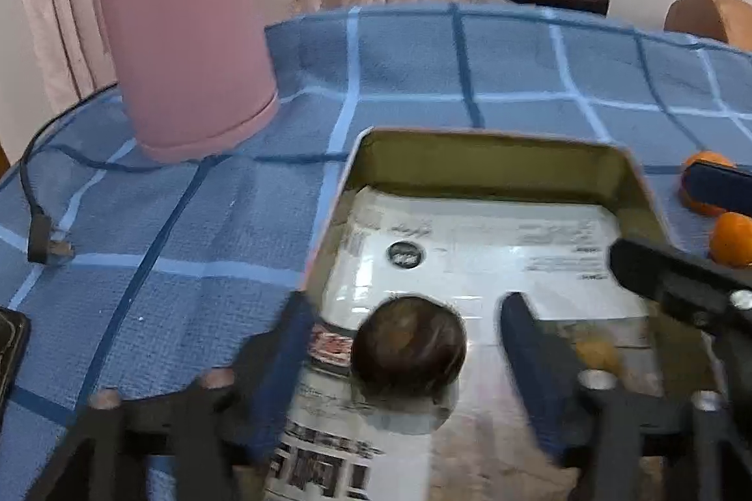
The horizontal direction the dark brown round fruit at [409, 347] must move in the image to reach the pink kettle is left.
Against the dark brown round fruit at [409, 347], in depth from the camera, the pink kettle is farther.
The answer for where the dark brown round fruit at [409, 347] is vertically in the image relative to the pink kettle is down.
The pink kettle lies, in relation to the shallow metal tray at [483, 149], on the left side of it in the image.
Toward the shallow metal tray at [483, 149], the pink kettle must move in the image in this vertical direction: down.
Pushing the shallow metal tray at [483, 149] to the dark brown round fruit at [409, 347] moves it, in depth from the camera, closer
